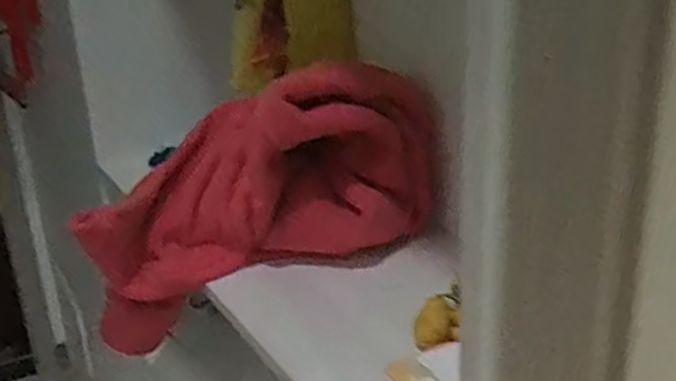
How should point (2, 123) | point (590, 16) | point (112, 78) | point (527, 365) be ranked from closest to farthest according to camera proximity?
point (590, 16), point (527, 365), point (112, 78), point (2, 123)

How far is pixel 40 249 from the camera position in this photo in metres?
2.24

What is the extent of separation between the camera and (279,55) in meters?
0.92

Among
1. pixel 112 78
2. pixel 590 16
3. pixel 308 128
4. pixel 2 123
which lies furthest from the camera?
pixel 2 123

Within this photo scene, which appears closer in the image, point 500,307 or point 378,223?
point 500,307

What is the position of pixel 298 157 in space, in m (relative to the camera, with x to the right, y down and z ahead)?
(-0.042, -0.036, 0.754)

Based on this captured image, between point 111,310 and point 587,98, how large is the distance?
640 mm

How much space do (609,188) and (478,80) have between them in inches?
3.01

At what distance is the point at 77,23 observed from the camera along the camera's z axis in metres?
1.09

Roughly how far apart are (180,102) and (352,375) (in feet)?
2.46

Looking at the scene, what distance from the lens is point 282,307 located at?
78.4 centimetres

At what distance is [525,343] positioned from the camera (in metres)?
0.34

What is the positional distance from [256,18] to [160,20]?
1.238 ft

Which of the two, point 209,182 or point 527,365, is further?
point 209,182

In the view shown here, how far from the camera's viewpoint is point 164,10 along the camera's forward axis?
3.972 feet

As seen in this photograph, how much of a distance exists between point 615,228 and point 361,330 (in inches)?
21.24

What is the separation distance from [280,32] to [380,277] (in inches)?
13.50

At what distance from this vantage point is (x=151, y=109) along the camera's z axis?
1.31m

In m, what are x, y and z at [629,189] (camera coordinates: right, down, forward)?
(0.116, -0.001, 0.281)

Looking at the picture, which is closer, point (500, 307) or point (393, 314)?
point (500, 307)

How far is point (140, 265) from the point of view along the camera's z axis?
2.532ft

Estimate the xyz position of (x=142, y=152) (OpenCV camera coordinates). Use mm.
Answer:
(-370, -72, 1340)

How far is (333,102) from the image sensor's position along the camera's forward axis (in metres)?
0.74
